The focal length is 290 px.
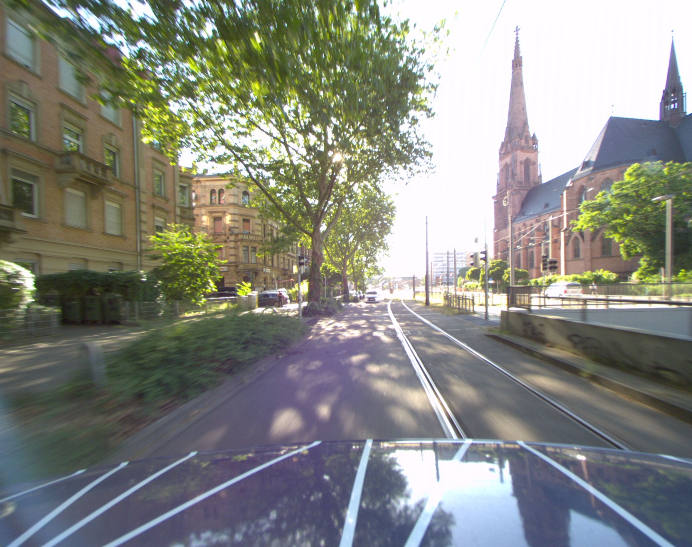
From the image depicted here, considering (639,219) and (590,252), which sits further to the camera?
(590,252)

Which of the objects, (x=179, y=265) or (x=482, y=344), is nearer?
(x=482, y=344)

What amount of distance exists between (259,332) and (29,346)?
7.16 metres

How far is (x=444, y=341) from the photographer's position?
10377 mm

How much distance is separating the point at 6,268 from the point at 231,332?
825 cm

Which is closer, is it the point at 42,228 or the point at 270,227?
the point at 42,228

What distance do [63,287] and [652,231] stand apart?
5536cm

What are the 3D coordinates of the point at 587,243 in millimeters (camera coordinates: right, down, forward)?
(41337, -5113, 46680)

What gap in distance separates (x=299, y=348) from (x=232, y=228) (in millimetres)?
33931

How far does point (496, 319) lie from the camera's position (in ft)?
55.6

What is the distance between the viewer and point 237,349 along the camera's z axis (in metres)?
5.83

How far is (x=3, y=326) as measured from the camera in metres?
8.97

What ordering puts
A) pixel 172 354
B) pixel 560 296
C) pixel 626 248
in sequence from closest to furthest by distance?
pixel 172 354 → pixel 560 296 → pixel 626 248

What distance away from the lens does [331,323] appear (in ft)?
48.5

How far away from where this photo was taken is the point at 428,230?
24558mm

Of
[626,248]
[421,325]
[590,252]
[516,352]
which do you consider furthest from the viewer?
[590,252]

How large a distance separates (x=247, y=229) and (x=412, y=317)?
28.8 metres

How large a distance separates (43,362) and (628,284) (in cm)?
6224

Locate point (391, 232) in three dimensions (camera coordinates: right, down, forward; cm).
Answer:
(642, -547, 3987)

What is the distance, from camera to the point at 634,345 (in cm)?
769

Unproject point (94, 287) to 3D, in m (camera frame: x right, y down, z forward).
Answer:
(-10.59, 0.66, 13.49)

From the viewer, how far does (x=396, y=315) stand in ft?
66.0

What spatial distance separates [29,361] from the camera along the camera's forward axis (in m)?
7.44
